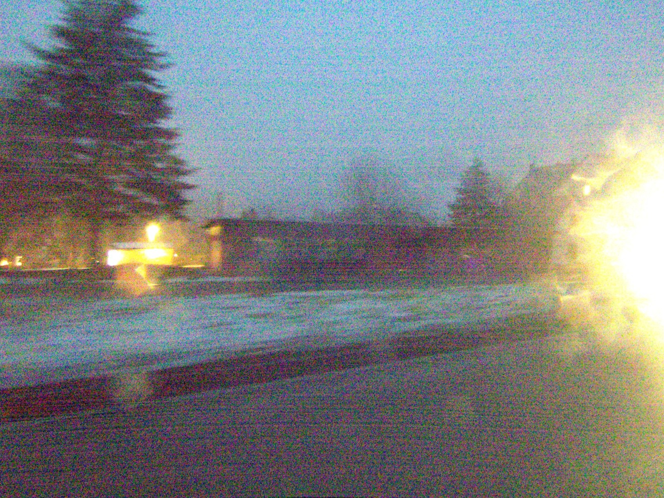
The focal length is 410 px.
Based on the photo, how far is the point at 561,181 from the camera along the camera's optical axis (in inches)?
2304

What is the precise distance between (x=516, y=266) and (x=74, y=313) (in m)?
41.6

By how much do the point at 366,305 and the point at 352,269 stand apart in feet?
74.5

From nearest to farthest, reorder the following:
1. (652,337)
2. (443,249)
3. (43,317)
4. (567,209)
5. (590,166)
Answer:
(652,337)
(43,317)
(443,249)
(567,209)
(590,166)

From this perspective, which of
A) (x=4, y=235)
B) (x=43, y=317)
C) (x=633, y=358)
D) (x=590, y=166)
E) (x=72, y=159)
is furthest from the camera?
(x=590, y=166)

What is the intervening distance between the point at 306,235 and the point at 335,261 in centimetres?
967

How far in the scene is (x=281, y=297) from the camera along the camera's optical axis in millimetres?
14136

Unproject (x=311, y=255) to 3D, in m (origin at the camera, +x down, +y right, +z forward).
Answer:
(0.49, -1.75, 33.70)

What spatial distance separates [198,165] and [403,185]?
26.1 meters

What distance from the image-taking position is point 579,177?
56.2m

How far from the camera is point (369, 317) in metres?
9.17

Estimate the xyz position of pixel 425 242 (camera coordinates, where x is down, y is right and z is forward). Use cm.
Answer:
(-64, 908, 4011)

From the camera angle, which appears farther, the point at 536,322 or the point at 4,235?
the point at 4,235

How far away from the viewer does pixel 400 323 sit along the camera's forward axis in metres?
7.84

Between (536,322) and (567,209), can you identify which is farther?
(567,209)

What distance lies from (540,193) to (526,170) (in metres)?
21.9

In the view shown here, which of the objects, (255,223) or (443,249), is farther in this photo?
(443,249)

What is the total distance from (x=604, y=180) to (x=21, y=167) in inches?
2405

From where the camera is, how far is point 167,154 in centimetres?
2902

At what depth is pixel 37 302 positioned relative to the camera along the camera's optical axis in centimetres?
1202

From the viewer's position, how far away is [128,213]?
3165 cm

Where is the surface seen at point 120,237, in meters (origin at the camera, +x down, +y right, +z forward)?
(-1.64, -30.56, 58.64)

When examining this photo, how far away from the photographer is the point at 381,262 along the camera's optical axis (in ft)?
119
